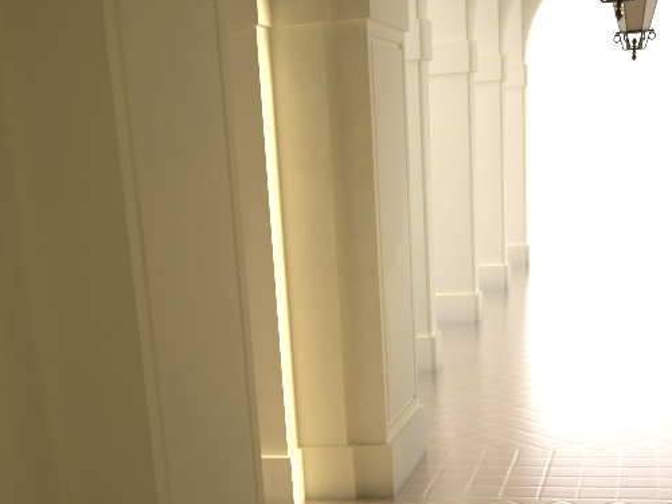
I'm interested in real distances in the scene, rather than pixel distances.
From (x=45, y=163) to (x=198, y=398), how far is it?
1266mm

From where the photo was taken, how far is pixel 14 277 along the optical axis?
481cm

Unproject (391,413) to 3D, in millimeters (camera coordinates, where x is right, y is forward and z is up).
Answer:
(456, 9544, -1287)

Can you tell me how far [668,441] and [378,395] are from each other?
297 centimetres

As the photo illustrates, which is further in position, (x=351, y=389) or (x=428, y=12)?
(x=428, y=12)

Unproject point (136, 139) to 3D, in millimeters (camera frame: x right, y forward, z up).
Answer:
(-806, 4967, 440)

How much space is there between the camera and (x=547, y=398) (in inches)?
496

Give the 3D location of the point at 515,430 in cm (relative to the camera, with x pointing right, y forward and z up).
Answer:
(173, 1126, -169)

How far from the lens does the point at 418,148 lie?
14313mm

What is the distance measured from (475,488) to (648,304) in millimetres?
10269

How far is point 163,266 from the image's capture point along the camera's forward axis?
16.9 feet

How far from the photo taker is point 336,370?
9.28 metres

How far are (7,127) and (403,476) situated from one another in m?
5.69

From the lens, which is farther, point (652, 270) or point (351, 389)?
point (652, 270)

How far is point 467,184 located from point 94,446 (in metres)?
13.5

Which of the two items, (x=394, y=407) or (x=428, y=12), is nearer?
(x=394, y=407)

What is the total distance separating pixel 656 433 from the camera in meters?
10.8

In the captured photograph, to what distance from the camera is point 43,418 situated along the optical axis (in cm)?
493

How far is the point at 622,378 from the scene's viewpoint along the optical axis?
13.4 m

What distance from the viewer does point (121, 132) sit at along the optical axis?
483 cm

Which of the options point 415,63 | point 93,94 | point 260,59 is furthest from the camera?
point 415,63

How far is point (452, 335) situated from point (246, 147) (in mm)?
8704

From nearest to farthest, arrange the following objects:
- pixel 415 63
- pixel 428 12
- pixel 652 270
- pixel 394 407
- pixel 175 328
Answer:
pixel 175 328
pixel 394 407
pixel 415 63
pixel 428 12
pixel 652 270
